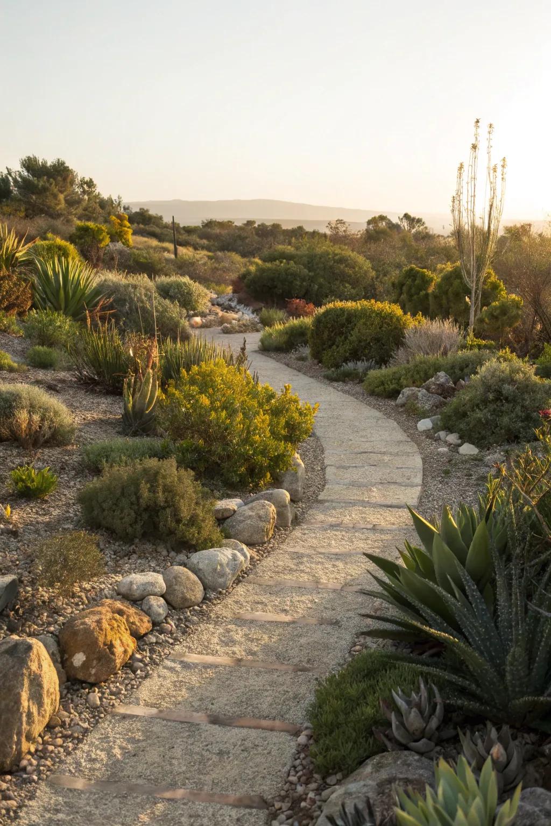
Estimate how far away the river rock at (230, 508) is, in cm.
562.9
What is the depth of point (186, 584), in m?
4.488
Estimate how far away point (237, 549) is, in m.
5.160
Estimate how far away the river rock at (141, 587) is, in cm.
435.2
